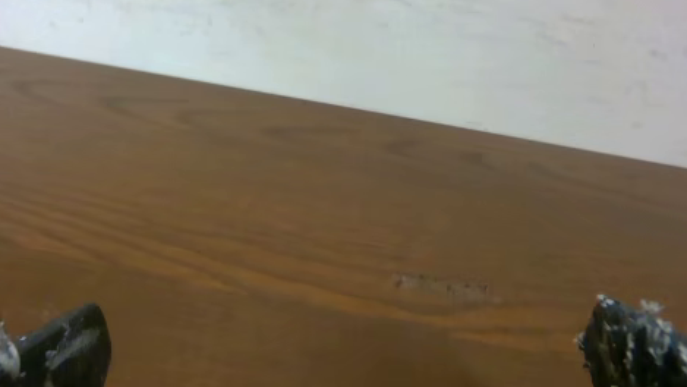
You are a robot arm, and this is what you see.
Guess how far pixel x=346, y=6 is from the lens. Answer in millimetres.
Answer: 516 millimetres
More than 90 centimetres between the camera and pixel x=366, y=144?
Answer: no
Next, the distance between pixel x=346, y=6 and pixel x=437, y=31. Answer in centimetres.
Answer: 10 centimetres
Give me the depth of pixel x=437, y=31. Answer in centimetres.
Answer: 52 centimetres
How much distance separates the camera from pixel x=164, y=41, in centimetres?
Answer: 57 centimetres
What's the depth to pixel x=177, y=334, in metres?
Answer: 0.29 metres
